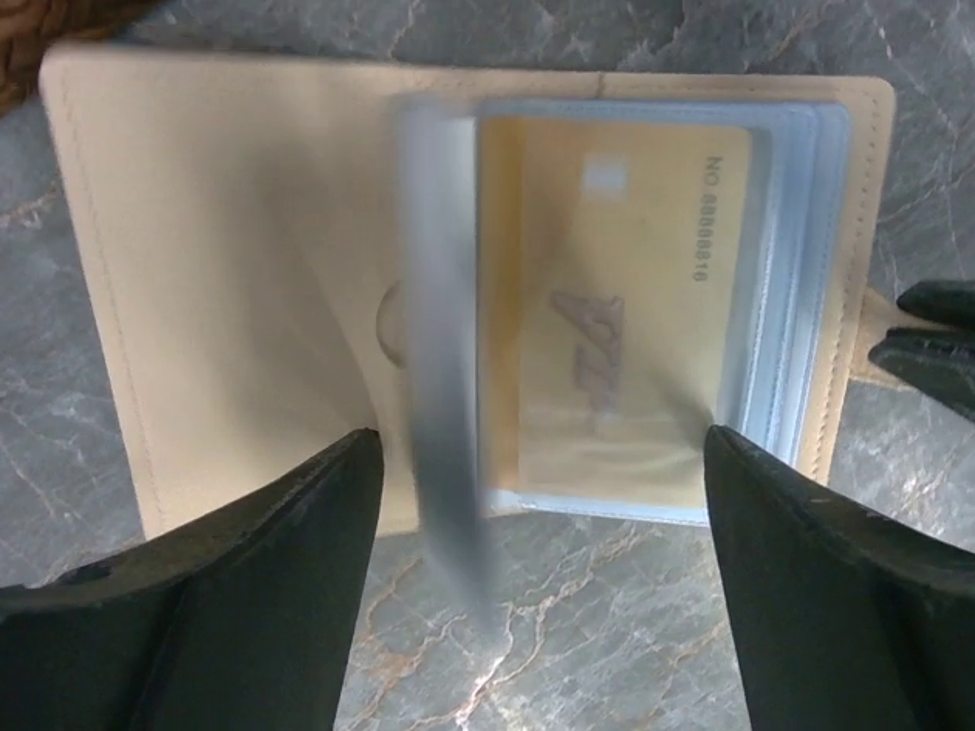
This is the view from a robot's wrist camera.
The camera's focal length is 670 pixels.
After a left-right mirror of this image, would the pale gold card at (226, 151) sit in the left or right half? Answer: right
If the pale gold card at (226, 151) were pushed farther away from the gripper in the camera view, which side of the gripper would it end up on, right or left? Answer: left
